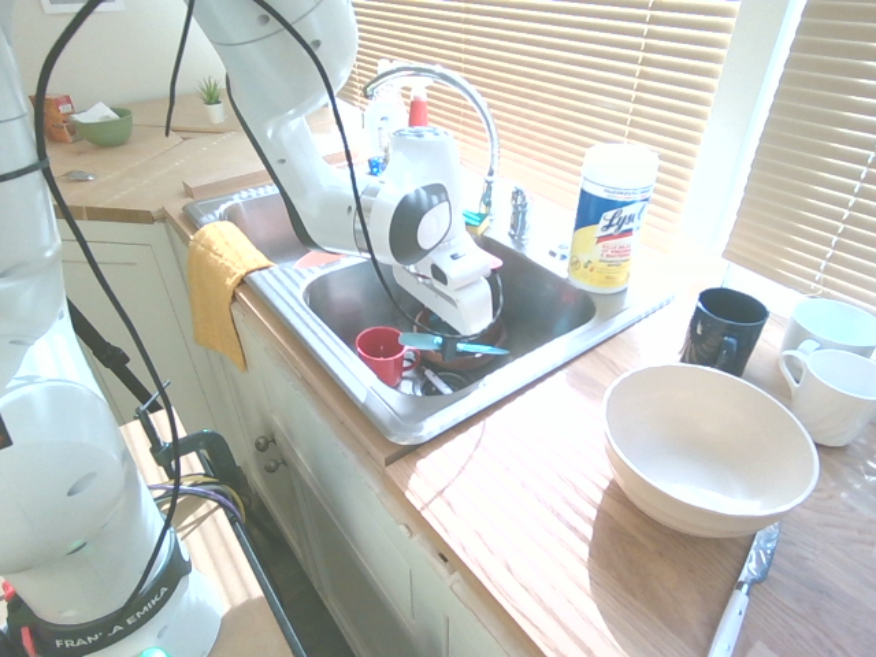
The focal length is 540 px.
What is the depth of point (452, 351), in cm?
82.1
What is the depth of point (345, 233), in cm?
59.7
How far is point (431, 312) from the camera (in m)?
0.80
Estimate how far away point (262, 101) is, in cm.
44.0
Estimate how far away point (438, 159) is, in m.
0.61
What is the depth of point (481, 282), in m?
0.69
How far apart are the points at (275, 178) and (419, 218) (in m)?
0.16
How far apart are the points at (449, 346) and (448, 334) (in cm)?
2.9
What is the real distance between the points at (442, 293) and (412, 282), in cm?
7.9
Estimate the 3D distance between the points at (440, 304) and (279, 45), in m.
0.42
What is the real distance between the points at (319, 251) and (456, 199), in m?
0.18
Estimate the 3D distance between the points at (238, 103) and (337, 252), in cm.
20.0
